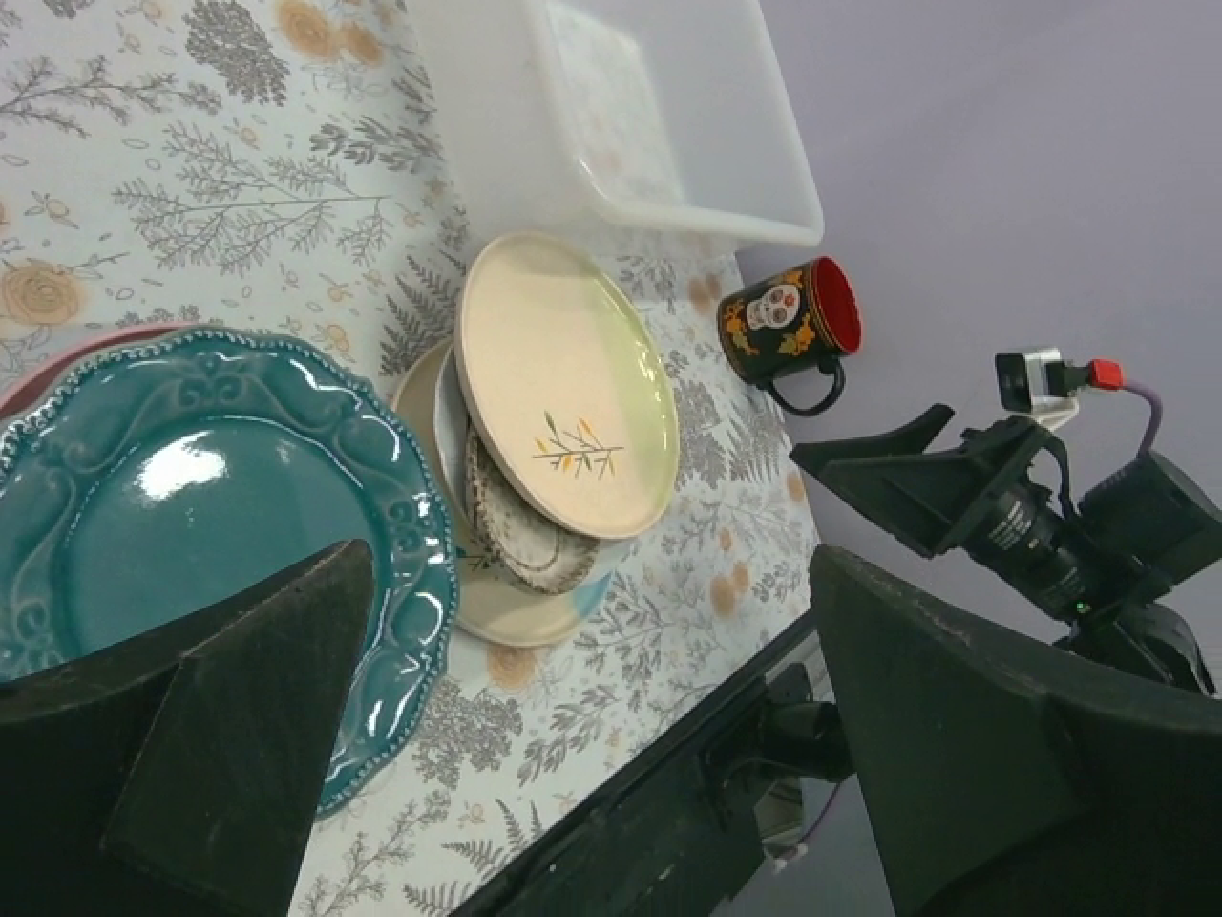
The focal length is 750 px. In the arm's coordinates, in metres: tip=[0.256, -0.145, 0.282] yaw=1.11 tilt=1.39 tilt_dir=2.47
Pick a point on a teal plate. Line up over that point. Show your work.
Teal plate: pixel (197, 459)
Going straight down, the gripper lands at: (112, 673)
Gap right in the picture ≈ -0.006 m (measured parallel to the ground, though from here the point appears right of the landing spot)
Gap up in the picture ≈ 0.079 m
Picture right, in the arm's axes = (cos(yaw), sin(yaw)) = (cos(1.11), sin(1.11)) = (0.445, 0.896)
Picture up, in the arm's axes = (-sin(yaw), cos(yaw)) = (-0.896, 0.445)
Move = gap right × picture right + gap up × picture up = -0.006 × (0.445, 0.896) + 0.079 × (-0.896, 0.445) = (-0.073, 0.030) m
New position = tip + move = (0.256, -0.145) + (-0.073, 0.030) = (0.183, -0.115) m
Length of the move = √((-0.073)² + 0.030²) = 0.079 m
Lined up already (within 0.02 m)? 0.079 ≥ 0.02, so no
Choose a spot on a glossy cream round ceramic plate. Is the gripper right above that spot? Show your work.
Glossy cream round ceramic plate: pixel (562, 373)
Going straight down, the gripper lands at: (112, 673)
Gap right in the picture ≈ 0.195 m
Gap up in the picture ≈ 0.205 m
Picture right, in the arm's axes = (cos(yaw), sin(yaw)) = (cos(1.11), sin(1.11)) = (0.445, 0.896)
Picture up, in the arm's axes = (-sin(yaw), cos(yaw)) = (-0.896, 0.445)
Move = gap right × picture right + gap up × picture up = 0.195 × (0.445, 0.896) + 0.205 × (-0.896, 0.445) = (-0.097, 0.266) m
New position = tip + move = (0.256, -0.145) + (-0.097, 0.266) = (0.159, 0.121) m
Length of the move = √((-0.097)² + 0.266²) = 0.283 m
Lined up (within 0.02 m)? 0.283 ≥ 0.02, so no
